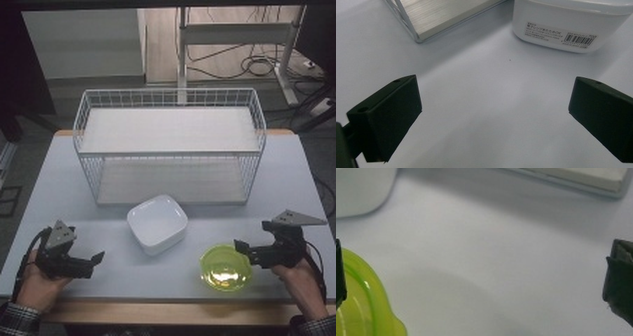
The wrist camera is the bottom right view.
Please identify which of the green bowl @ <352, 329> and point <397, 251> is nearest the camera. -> green bowl @ <352, 329>
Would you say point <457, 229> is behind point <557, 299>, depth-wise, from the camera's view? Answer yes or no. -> Yes
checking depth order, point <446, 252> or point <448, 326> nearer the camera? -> point <448, 326>
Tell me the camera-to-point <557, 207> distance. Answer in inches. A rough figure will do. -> 8
